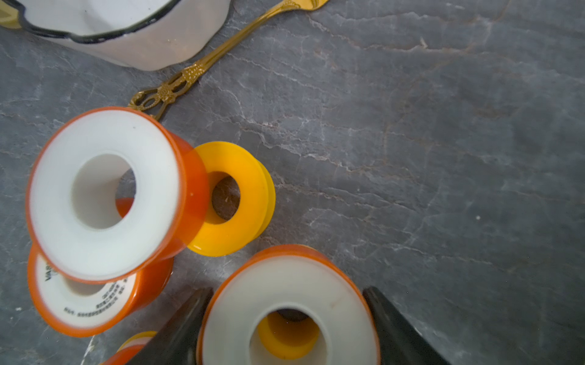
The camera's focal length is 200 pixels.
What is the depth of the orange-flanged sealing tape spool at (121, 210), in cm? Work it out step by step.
Actual size ≈ 7.1 cm
Edge pixels: (79, 116), (146, 265)
Size in pixels = √((146 − 79)² + (265 − 116)²) = 163 px
Depth = focal length × actual size ÷ size in pixels = 200 × 7.1 ÷ 163 = 8.7 cm
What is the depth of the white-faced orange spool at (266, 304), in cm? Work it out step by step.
Actual size ≈ 5.9 cm
Edge pixels: (209, 304), (366, 304)
Size in pixels = 366 − 209 = 157 px
Depth = focal length × actual size ÷ size in pixels = 200 × 5.9 ÷ 157 = 7.5 cm
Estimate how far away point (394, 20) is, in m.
0.135
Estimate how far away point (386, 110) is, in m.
0.131
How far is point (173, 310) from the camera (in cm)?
13.3
